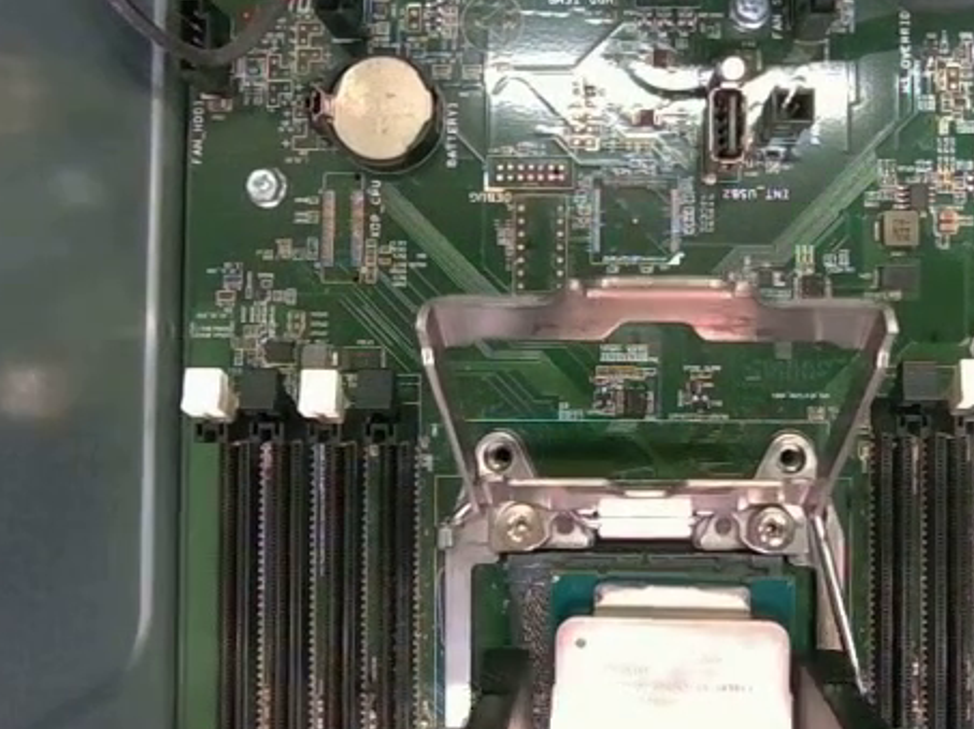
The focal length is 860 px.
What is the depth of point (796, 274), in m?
0.165
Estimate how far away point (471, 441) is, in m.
0.164
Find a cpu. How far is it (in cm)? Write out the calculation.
Pixel: (671, 717)
Endpoints: (549, 719), (792, 719)
Size in the image = 792 - 549 = 243 px
Actual size: about 4.4 cm
Depth = focal length * actual size / size in the image = 860 * 4.4 / 243 = 15.6 cm
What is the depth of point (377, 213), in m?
0.166
